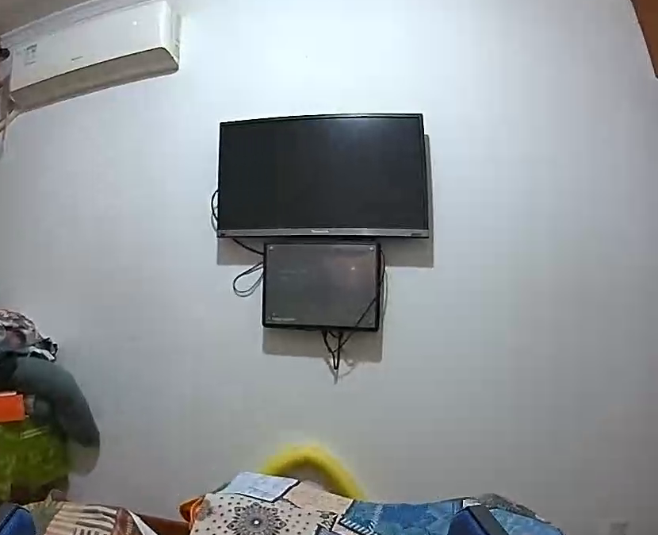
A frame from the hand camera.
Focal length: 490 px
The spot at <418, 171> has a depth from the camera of 1.65 m.
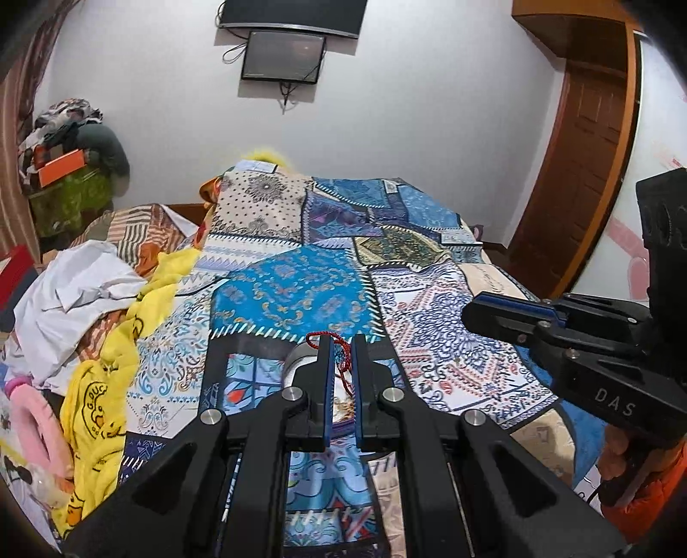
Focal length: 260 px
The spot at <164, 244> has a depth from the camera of 0.76 m.
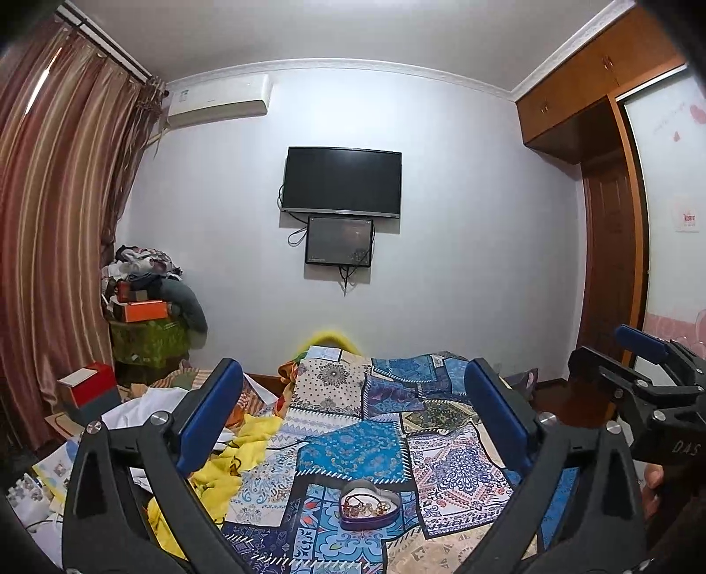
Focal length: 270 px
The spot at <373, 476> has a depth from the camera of 0.42 m.
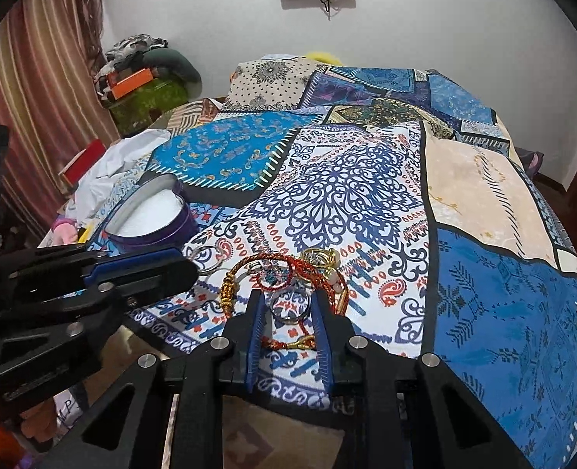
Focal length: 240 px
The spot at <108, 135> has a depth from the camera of 1.30 m.
